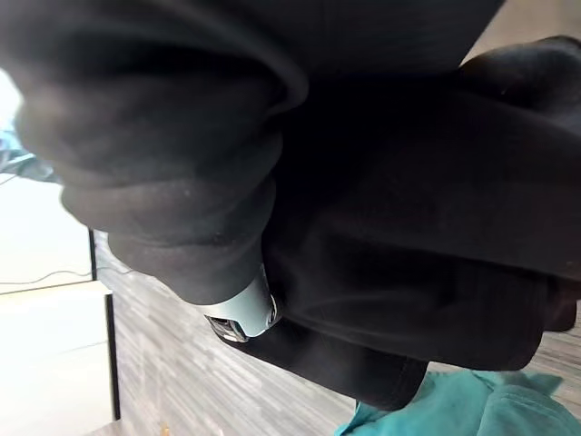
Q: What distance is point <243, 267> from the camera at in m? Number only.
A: 0.07
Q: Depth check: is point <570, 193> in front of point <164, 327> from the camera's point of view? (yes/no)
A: Yes.
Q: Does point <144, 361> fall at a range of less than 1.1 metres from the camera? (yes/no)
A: No.
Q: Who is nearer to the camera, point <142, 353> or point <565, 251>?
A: point <565, 251>
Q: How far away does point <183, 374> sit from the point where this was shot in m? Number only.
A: 1.29
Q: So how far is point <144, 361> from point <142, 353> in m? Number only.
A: 0.06
